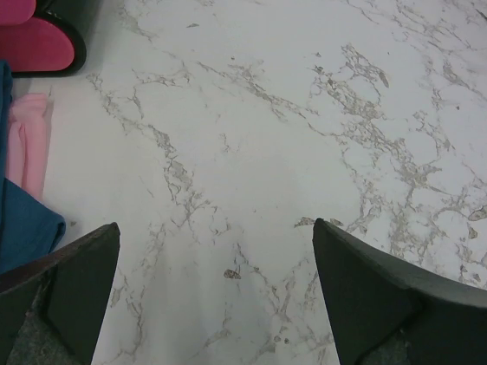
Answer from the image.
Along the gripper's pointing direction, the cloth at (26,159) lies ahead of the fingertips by 9 cm.
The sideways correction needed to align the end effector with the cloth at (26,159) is 14 cm left.
